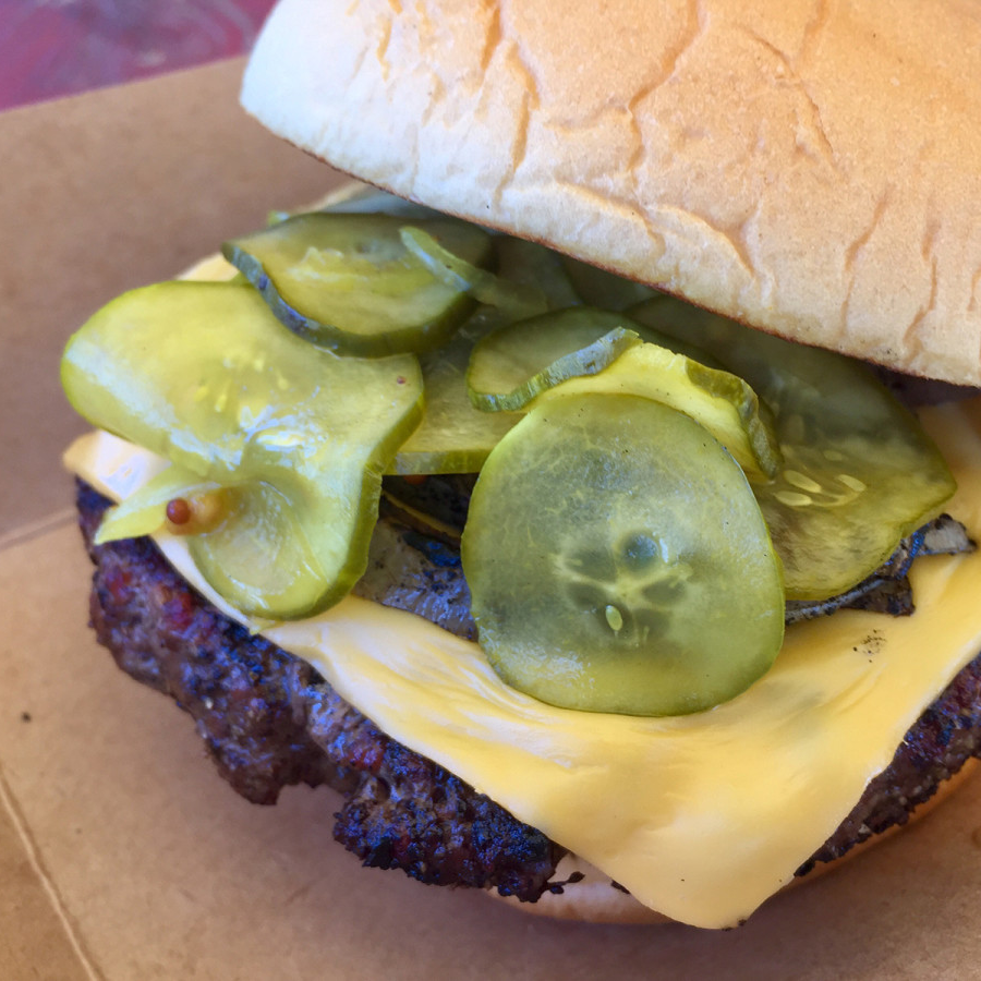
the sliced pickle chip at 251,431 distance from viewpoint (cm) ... 14.2
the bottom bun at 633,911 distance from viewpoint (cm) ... 15.7
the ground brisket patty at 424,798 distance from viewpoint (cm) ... 14.0
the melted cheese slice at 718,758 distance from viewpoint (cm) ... 13.6
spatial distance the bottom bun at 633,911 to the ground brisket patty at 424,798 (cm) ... 3.5
